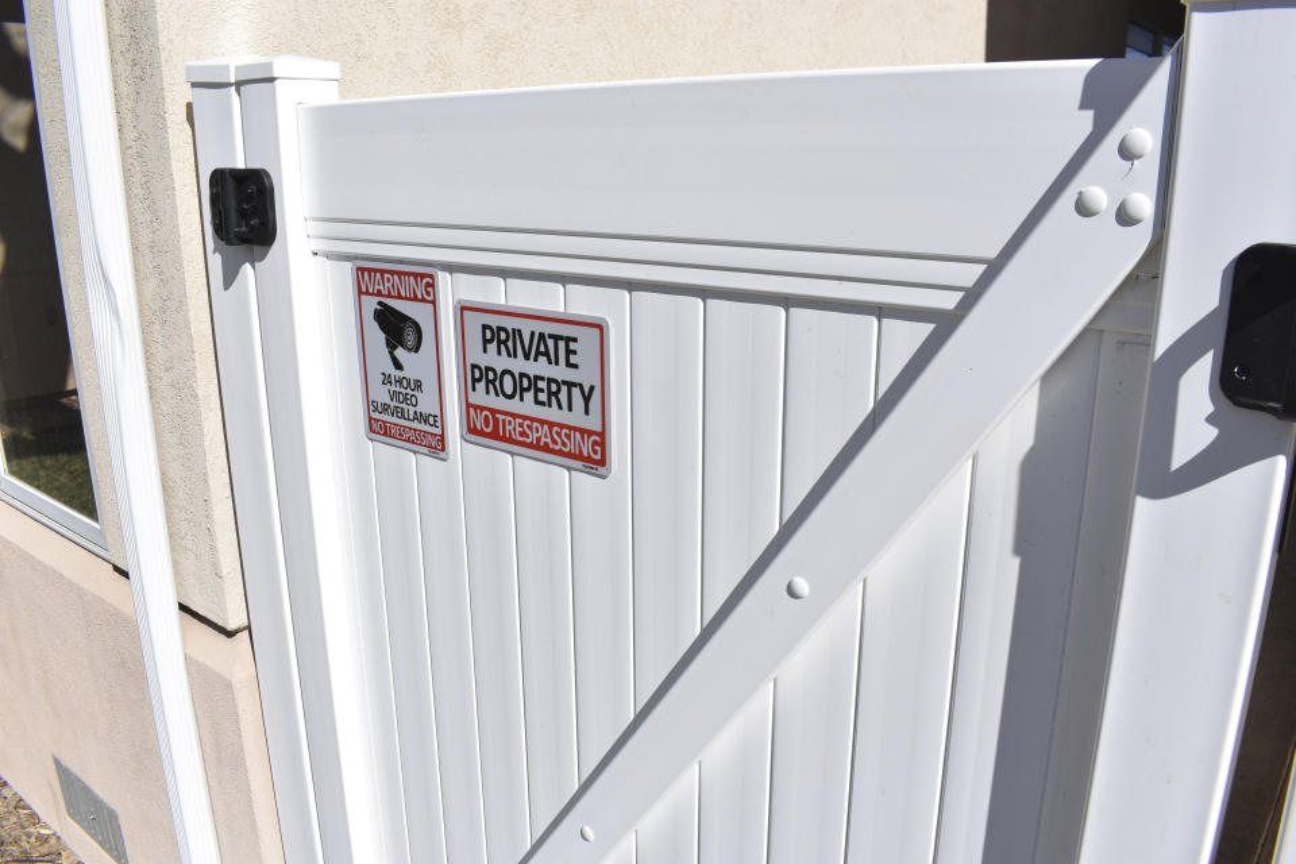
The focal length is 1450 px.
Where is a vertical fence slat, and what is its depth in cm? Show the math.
Position in the image: (546, 605)
Edges: (533, 281), (546, 824)
Size in pixels = √((546 − 533)² + (824 − 281)²) = 543 px
Actual size ≈ 72.7 cm
Distance = focal length × actual size ÷ size in pixels = 1450 × 72.7 ÷ 543 = 194.1 cm
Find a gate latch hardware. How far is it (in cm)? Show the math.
Position in the image: (242, 205)
Edges: (235, 168), (253, 245)
Size in pixels = √((253 − 235)² + (245 − 168)²) = 79 px
Actual size ≈ 10.9 cm
Distance = focal length × actual size ÷ size in pixels = 1450 × 10.9 ÷ 79 = 200.1 cm
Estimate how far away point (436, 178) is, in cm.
184.0
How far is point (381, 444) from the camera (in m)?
2.053
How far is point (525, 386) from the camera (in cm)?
184.9
